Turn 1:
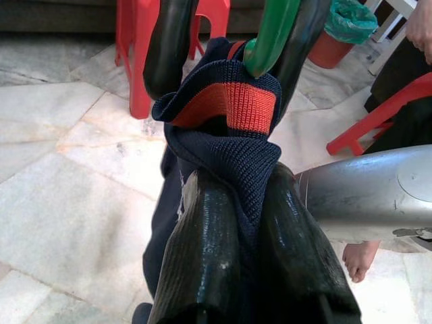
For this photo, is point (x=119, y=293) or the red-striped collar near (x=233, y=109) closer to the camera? the red-striped collar near (x=233, y=109)
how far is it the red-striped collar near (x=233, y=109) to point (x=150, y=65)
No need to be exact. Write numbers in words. six centimetres
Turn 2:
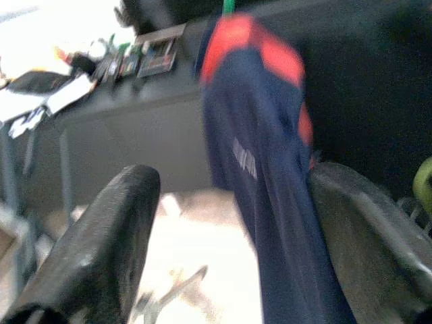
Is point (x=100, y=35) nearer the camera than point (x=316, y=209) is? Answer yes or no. no
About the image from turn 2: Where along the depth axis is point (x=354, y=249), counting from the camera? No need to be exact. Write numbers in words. seven centimetres
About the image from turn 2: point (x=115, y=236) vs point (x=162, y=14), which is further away point (x=162, y=14)
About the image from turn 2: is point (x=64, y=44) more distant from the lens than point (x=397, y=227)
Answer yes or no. yes
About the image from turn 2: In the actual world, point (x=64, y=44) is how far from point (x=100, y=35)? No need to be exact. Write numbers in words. fifteen centimetres
